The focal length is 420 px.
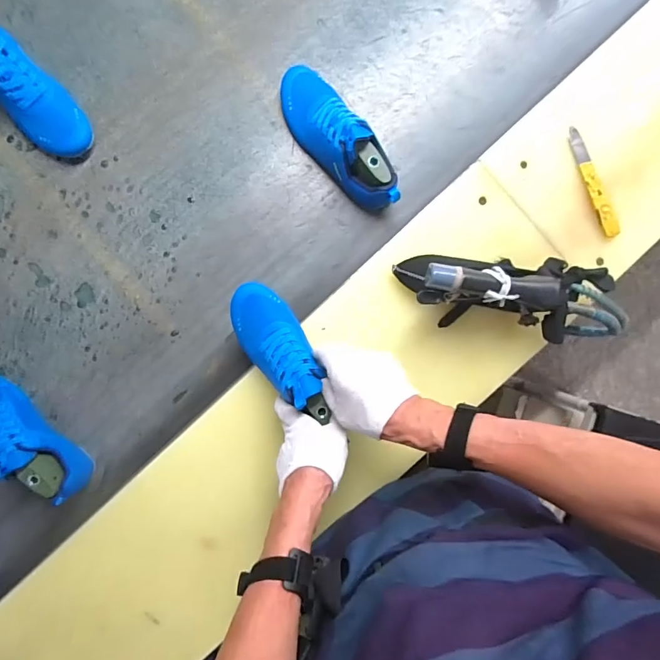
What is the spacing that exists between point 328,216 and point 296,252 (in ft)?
0.250

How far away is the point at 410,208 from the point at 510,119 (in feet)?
0.652

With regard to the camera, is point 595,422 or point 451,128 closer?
point 451,128

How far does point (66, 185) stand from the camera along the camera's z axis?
657mm

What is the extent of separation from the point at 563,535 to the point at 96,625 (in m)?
0.636

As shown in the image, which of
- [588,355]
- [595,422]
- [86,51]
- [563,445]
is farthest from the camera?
[588,355]

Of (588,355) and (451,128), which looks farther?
(588,355)

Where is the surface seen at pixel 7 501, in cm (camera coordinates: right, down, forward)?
(-49.4, 26.4, 64.8)

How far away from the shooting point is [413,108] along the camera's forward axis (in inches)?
26.30

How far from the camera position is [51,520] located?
2.218 ft

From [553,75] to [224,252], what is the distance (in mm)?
581

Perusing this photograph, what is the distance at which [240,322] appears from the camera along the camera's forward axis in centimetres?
57.1

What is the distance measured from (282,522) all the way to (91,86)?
695 millimetres

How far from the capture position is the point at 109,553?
59.3 cm

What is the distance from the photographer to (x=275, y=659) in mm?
334

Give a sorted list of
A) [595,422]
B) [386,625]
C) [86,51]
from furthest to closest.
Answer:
[595,422] → [86,51] → [386,625]

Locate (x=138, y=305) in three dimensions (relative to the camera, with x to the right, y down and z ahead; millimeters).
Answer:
(-299, -39, 660)

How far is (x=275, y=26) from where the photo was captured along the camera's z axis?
66.2cm

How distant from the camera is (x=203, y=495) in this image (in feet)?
2.096

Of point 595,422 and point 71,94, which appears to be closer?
point 71,94

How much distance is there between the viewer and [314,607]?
1.331 feet

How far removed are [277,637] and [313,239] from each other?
0.512 meters

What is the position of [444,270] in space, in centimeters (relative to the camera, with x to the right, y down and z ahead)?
(13.9, -7.2, 51.1)
